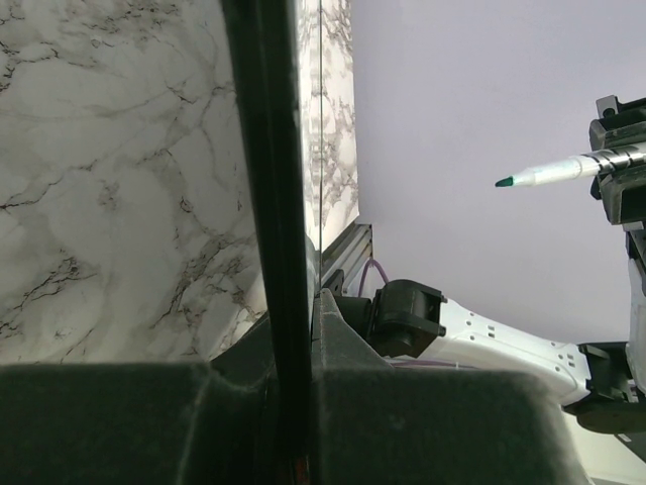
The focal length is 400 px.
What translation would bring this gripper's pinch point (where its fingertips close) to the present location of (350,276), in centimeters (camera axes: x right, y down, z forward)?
(4.9, 3.1, 52.9)

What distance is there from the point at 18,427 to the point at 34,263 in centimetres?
16.8

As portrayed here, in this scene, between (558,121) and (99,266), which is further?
(558,121)

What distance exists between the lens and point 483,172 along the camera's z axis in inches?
26.95

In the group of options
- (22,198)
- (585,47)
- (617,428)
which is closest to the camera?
(22,198)

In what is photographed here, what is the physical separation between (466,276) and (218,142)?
0.596 metres

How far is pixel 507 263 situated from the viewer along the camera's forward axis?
728mm

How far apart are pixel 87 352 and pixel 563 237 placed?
2.393 ft

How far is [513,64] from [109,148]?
632mm

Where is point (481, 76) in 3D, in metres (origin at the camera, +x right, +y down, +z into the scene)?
(0.254, -0.278, 0.638)

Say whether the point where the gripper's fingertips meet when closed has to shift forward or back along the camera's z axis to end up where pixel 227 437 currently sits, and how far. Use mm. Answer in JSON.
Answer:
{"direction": "back", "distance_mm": 103}

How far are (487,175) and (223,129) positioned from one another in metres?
0.529

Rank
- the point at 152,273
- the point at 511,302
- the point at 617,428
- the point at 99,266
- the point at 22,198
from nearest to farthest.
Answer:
the point at 22,198 → the point at 99,266 → the point at 152,273 → the point at 617,428 → the point at 511,302

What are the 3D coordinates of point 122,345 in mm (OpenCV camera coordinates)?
(-110, 53, 213)

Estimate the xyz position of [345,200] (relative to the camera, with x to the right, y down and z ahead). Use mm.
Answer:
(32, -75, 635)

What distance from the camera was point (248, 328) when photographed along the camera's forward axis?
1.147 feet

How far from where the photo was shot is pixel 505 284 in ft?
2.434

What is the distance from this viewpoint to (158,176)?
0.771ft

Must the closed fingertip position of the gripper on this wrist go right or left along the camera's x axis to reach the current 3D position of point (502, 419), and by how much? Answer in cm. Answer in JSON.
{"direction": "right", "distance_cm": 2.0}

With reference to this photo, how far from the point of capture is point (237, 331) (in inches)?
13.07

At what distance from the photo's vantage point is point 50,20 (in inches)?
6.64

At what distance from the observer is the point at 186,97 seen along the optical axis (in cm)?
25.5

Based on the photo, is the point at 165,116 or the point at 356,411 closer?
the point at 356,411

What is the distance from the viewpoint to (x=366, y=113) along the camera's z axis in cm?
70.7

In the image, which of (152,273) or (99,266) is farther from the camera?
(152,273)

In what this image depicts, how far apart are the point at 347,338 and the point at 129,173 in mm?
175

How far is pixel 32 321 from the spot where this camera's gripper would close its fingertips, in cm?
12.0
